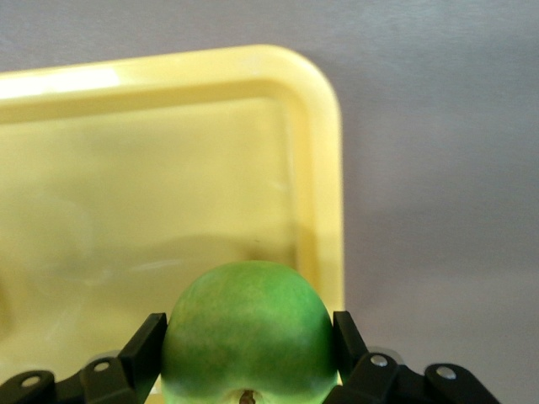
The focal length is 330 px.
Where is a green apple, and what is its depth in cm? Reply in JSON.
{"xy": [249, 341], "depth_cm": 12.8}
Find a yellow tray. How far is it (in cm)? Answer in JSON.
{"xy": [156, 170], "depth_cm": 19.3}
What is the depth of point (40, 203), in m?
0.20
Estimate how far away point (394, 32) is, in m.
0.17
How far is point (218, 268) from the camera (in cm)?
15.9
